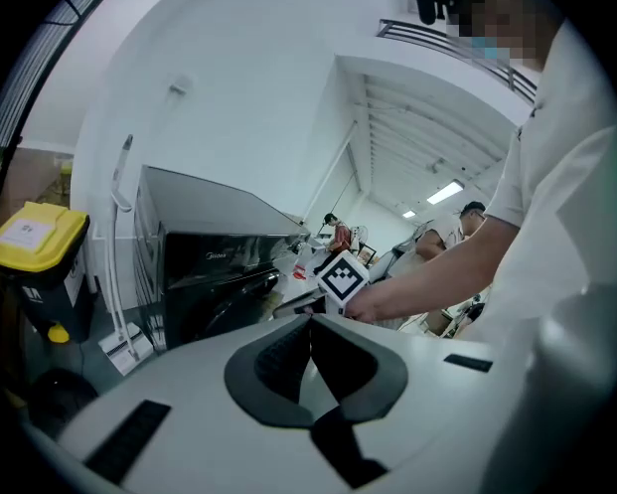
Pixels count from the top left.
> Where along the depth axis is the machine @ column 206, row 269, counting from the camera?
Maybe 0.28 m.
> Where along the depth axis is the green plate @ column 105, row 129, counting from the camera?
I can't see the green plate here.
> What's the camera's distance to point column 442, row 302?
Looks like 0.20 m.
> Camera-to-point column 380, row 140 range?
About 2.24 m.
